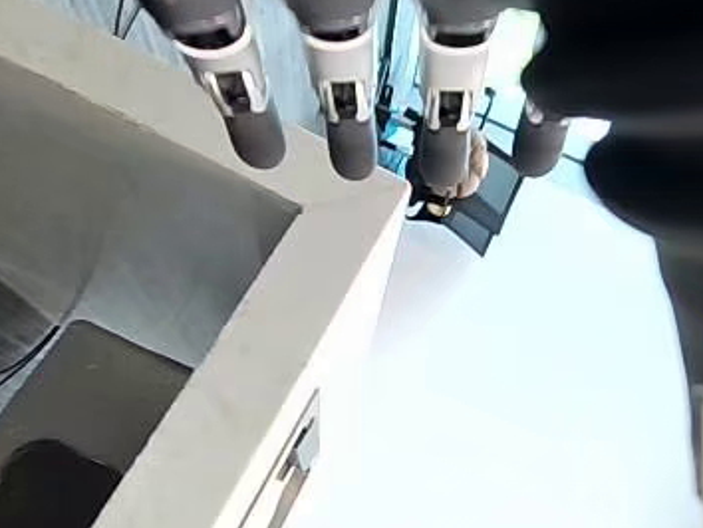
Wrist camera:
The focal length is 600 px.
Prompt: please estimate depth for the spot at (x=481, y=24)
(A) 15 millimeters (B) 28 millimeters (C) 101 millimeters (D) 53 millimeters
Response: (C)

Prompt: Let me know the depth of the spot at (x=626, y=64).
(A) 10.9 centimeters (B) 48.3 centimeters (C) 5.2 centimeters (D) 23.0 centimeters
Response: (C)

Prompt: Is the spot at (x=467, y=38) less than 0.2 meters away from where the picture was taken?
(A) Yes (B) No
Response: (A)

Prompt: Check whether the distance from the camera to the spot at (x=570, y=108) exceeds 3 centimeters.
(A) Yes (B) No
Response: (A)

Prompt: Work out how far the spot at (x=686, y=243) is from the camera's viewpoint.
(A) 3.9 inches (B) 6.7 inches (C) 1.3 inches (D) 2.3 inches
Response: (D)

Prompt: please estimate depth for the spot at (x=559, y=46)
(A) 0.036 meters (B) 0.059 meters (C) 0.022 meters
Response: (B)

